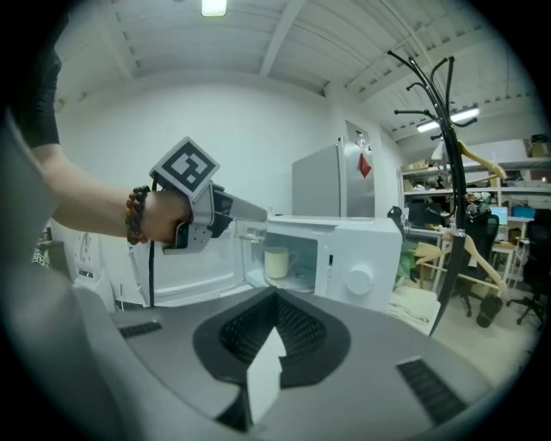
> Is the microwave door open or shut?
Open
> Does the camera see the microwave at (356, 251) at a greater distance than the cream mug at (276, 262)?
No.
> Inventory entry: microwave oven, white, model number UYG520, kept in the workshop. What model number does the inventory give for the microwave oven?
The inventory gives the model number as UYG520.
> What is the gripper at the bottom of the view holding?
It doesn't appear to be holding anything.
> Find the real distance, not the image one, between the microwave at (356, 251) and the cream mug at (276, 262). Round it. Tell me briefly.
That's roughly 28 cm.
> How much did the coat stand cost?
The photo doesn't show what the coat stand cost, so I can't tell.
